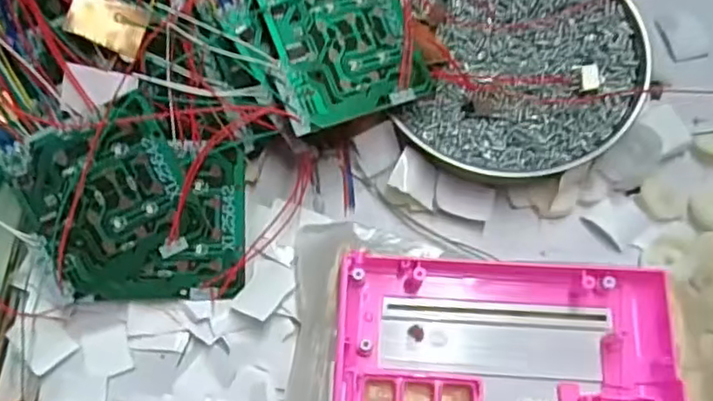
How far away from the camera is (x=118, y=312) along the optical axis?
0.303 meters

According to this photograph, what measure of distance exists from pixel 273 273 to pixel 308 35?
4.36 inches

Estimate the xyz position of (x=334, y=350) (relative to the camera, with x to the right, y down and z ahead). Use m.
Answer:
(-0.009, 0.060, 0.260)

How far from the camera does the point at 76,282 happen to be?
286mm

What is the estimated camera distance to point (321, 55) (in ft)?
0.964

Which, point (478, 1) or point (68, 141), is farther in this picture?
point (478, 1)

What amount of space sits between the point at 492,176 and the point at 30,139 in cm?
21.0

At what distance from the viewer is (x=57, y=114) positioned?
0.275 meters

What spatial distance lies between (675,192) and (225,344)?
9.00 inches

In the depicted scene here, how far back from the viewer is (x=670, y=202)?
0.324m

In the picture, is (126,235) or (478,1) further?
(478,1)

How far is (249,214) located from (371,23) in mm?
107

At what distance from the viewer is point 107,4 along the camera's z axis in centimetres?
27.0

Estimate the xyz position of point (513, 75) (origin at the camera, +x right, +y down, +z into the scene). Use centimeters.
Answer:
(8.0, -6.4, 33.8)

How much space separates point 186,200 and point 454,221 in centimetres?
12.8

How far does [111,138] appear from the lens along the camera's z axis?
0.924ft

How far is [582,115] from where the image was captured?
328mm

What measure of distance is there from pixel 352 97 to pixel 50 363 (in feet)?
0.600

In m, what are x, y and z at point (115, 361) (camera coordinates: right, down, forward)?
(-0.110, 0.073, 0.295)

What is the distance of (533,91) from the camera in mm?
336
